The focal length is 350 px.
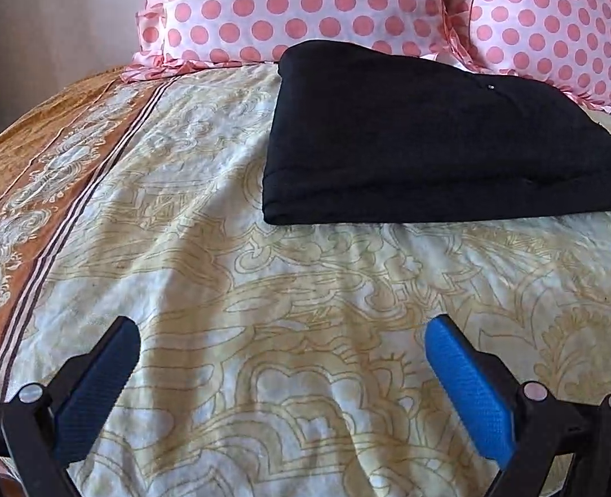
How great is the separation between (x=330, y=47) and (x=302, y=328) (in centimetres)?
26.6

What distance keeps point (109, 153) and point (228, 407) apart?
24.0 centimetres

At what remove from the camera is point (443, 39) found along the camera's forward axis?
0.406m

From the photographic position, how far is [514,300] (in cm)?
14.3

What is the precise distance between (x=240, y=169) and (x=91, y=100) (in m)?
0.317

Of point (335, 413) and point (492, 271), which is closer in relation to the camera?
point (335, 413)

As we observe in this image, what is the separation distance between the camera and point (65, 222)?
18.4 cm

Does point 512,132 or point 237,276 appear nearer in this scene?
point 237,276

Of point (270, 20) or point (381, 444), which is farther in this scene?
point (270, 20)

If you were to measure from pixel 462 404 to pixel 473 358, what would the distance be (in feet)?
0.045

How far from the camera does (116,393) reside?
8.6 cm

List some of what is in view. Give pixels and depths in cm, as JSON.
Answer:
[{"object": "bed", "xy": [285, 317], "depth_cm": 14.2}]

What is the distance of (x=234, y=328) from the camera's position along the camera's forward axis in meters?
0.137

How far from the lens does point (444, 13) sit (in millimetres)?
399

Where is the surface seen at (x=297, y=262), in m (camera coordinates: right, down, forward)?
(-0.004, 0.007, 0.164)

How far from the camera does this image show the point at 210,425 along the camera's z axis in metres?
0.106

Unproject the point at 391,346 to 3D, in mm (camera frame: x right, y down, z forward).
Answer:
(34, 39, 130)

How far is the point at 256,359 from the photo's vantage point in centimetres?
12.7
